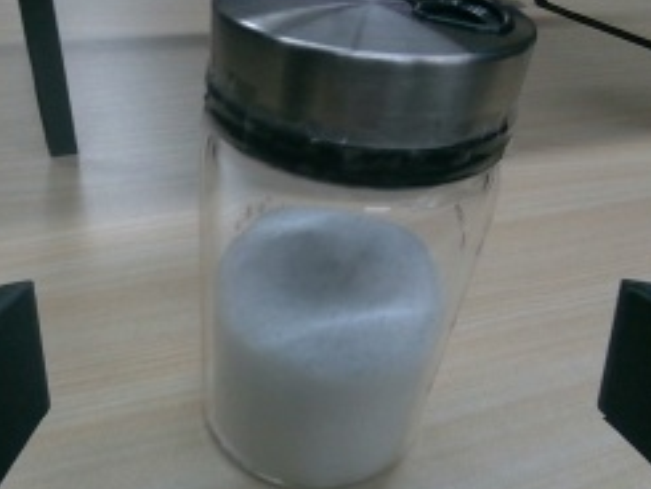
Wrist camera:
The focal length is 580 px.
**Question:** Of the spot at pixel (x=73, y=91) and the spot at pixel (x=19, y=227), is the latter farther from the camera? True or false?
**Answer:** False.

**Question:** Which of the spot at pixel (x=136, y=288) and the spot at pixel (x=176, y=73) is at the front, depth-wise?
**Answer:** The spot at pixel (x=136, y=288).

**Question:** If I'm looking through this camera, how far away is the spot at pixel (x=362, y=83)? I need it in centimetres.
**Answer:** 9.2 centimeters.

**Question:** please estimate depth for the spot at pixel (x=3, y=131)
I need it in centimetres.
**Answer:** 28.8 centimeters.

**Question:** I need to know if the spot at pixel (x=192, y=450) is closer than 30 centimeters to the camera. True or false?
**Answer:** True.

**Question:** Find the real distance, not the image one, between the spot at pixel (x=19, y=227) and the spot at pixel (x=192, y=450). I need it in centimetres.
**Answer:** 12.8 centimeters.

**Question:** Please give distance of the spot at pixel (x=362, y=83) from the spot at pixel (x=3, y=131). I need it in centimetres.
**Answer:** 26.4 centimeters.

